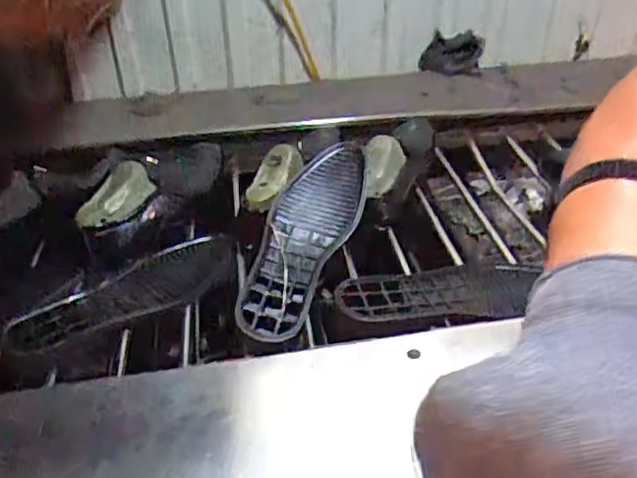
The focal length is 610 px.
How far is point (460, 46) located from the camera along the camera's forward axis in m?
1.11

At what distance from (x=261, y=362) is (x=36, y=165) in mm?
451

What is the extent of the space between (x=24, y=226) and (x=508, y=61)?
919 millimetres

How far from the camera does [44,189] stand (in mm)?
825

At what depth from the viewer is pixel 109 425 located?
507mm

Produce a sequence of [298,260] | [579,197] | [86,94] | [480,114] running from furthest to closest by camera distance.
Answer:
1. [86,94]
2. [480,114]
3. [298,260]
4. [579,197]

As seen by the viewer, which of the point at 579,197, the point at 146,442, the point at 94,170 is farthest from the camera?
the point at 94,170

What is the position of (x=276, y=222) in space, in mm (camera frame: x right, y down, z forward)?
(-49, -19, 719)

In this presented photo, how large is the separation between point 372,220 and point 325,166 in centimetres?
9.7

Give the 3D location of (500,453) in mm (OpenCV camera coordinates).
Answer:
(53, 63, 178)

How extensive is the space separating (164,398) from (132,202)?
0.31 meters

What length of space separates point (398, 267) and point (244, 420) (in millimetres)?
427

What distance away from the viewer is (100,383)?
0.56m

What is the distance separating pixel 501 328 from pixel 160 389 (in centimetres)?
32.8

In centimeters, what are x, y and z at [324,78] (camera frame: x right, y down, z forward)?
(1.2, -30.4, 115.1)

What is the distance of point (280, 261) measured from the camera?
69.0 centimetres

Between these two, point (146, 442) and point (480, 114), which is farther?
point (480, 114)

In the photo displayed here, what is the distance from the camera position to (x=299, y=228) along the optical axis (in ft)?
2.37

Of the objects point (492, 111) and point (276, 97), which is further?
point (276, 97)

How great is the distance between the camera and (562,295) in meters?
0.26

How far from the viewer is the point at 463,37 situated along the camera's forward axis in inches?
43.53

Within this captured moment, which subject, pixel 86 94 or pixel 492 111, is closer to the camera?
pixel 492 111

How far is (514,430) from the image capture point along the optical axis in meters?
0.18
